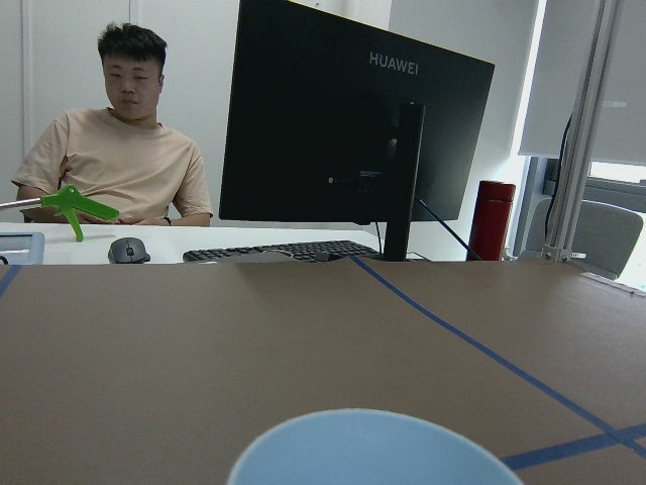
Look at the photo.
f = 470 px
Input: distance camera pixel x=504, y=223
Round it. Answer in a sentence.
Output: The distance from the camera to pixel x=504, y=223 is 83 centimeters.
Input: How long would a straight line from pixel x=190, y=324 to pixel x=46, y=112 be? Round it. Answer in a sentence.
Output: Measured in 3D, the distance from pixel x=190, y=324 to pixel x=46, y=112 is 192 centimeters.
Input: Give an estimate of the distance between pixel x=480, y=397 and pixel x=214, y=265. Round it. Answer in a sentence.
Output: The vector from pixel x=480, y=397 to pixel x=214, y=265 has a length of 36 centimeters.
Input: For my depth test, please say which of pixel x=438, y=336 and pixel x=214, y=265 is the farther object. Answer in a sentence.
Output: Of the pair pixel x=438, y=336 and pixel x=214, y=265, the one farther out is pixel x=214, y=265.
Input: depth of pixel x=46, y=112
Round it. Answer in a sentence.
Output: Along the camera's viewing axis, pixel x=46, y=112 is 192 centimeters out.
